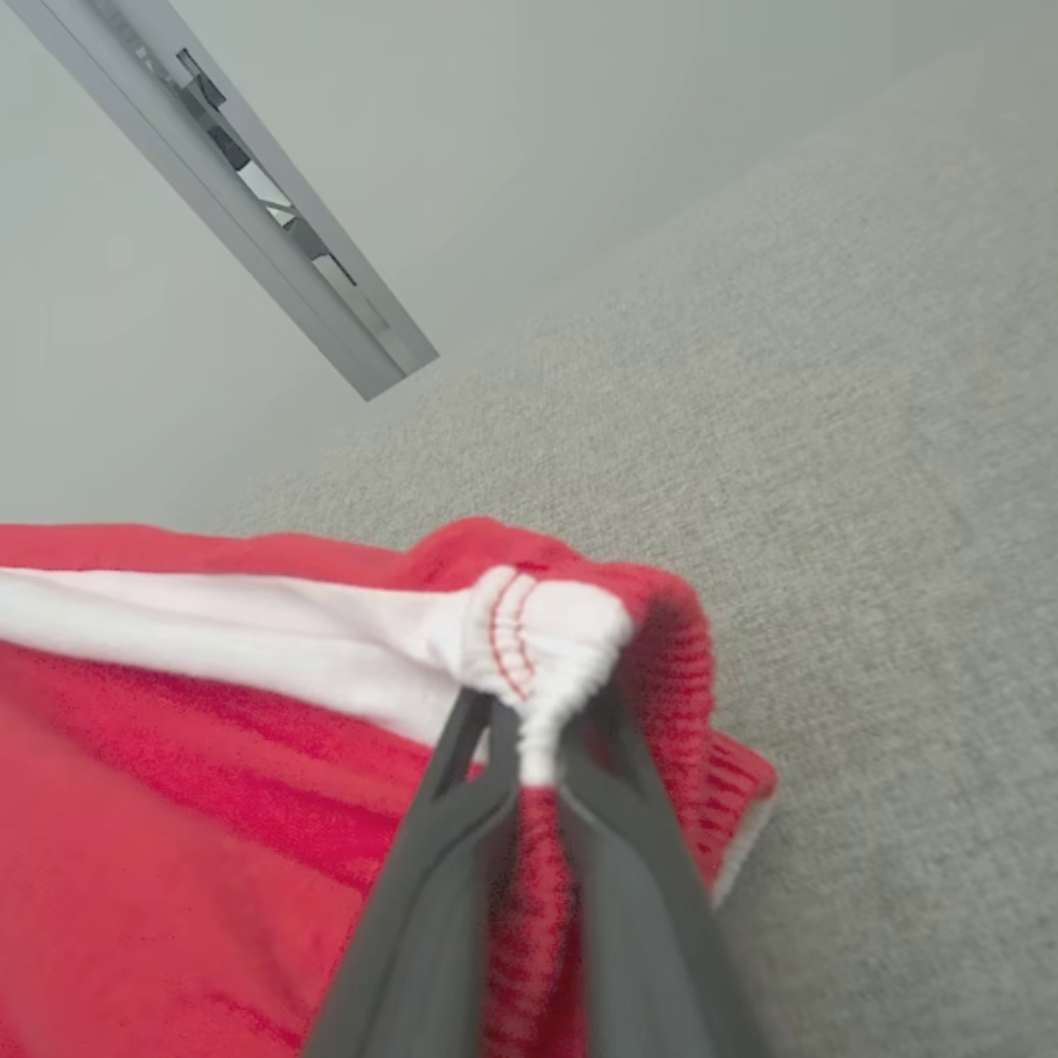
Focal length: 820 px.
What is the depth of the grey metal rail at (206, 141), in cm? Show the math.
Real size ≈ 7.6 cm
Endpoints: (165, 179), (248, 104)
Size in the image = sqrt((248 - 165)^2 + (179 - 104)^2) = 112 px
Depth = focal length * real size / size in the image = 820 * 7.6 / 112 = 55.6 cm
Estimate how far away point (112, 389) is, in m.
0.65
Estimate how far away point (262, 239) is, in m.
0.58
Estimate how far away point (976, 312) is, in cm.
16.1
